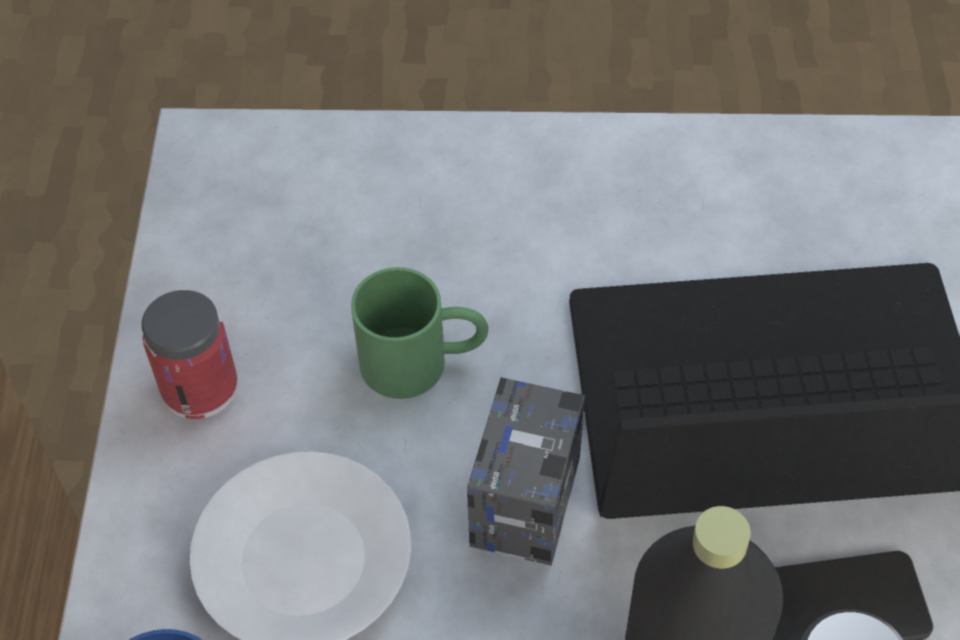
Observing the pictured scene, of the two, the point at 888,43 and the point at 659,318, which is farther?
the point at 888,43

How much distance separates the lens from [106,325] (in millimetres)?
2474

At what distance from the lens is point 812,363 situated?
49.96 inches

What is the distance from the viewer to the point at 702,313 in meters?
1.300

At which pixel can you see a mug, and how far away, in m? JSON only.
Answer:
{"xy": [402, 315], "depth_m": 1.291}

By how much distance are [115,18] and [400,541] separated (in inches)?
76.31

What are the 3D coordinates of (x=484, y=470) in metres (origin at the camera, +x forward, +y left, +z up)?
(1.123, -0.003, -0.108)

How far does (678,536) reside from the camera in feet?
2.971

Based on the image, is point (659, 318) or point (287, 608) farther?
point (659, 318)

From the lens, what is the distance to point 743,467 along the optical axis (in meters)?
1.113

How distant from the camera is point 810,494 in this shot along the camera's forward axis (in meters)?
1.188

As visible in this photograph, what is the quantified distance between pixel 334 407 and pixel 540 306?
0.196 metres

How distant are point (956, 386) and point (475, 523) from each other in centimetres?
41.1

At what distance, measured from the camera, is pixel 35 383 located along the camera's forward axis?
2.413m

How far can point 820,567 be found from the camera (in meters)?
1.170

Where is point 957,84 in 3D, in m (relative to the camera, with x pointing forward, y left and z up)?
(2.743, -0.841, 0.415)

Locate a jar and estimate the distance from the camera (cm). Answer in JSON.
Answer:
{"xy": [189, 354], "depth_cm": 118.6}

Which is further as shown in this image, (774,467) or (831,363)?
(831,363)

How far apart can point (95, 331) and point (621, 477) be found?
1.534 m
